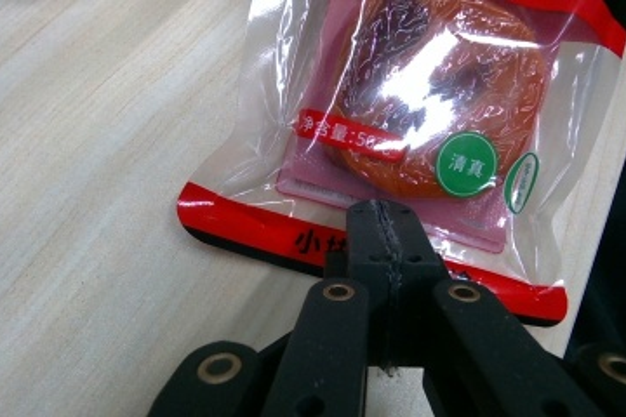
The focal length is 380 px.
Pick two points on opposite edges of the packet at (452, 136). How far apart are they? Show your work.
Real size ≈ 12.3 cm
Edge pixels: (241, 91), (583, 165)
Apparent size = √((583 − 241)² + (165 − 91)²) = 350 px
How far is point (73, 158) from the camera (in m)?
0.107
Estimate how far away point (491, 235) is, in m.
0.098
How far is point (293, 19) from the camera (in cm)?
10.9
